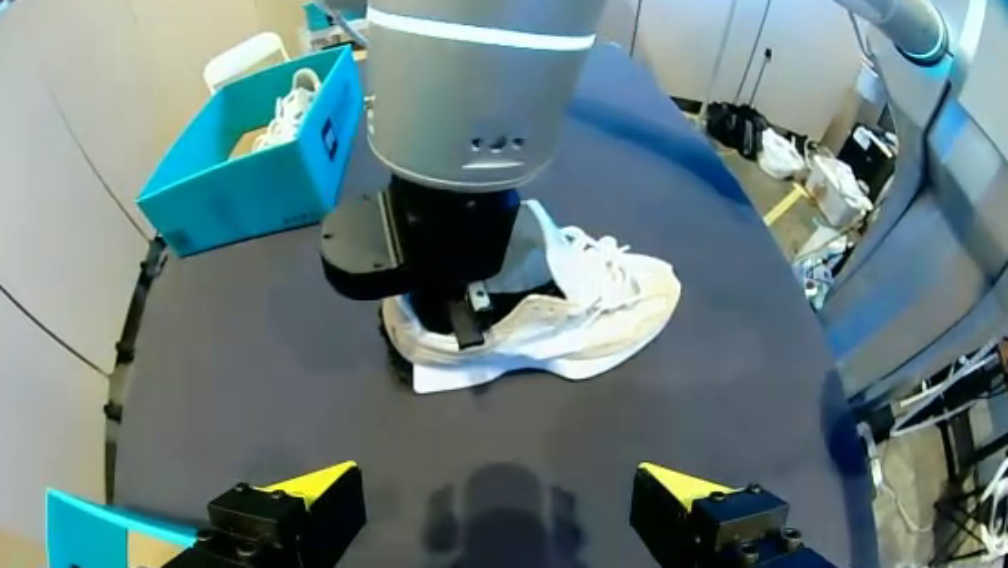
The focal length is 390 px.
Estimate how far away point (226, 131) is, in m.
0.57
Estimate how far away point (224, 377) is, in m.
0.37
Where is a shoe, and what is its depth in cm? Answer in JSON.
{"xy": [619, 301], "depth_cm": 32.2}
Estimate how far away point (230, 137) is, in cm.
59.0
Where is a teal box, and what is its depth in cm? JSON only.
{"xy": [206, 197], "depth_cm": 38.8}
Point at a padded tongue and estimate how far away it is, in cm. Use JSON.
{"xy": [537, 259], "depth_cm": 27.1}
